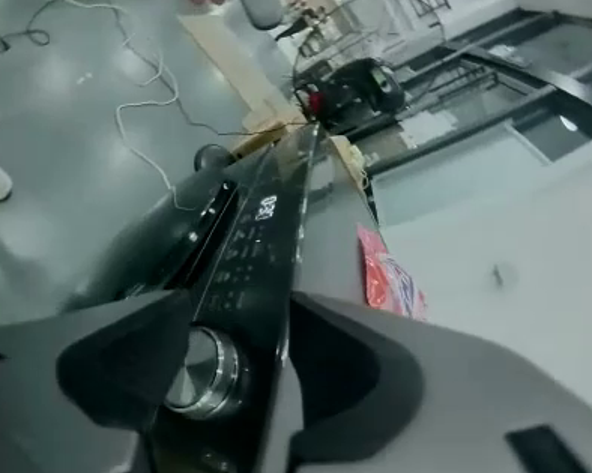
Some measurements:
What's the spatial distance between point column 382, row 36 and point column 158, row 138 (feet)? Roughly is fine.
17 feet
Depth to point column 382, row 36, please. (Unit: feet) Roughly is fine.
12 feet
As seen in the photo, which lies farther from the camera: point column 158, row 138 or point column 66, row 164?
point column 158, row 138
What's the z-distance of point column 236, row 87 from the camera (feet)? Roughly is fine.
6 feet
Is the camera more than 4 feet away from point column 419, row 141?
yes
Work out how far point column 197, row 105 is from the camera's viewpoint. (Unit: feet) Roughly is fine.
4 feet
